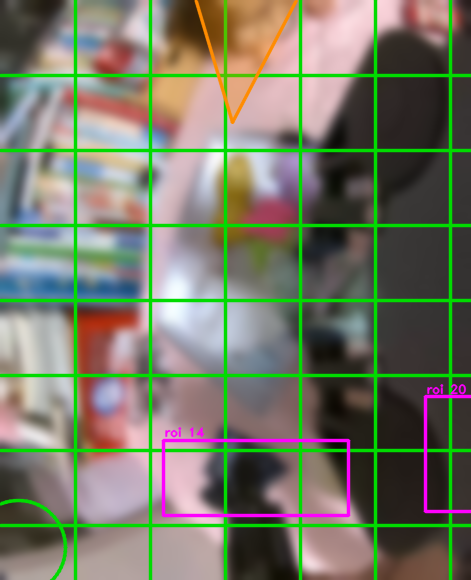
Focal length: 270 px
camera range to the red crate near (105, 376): 47.6 cm
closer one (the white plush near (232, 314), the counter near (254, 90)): The white plush
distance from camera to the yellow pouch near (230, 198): 29.7 cm
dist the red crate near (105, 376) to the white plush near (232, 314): 37.8 cm
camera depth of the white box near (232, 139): 32.0 cm
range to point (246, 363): 32.1 cm
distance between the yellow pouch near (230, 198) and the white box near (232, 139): 10.0 cm
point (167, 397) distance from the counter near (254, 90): 52.1 cm
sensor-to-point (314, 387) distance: 27.8 cm
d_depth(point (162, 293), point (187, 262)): 6.3 cm
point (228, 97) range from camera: 35.2 cm
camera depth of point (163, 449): 46.9 cm
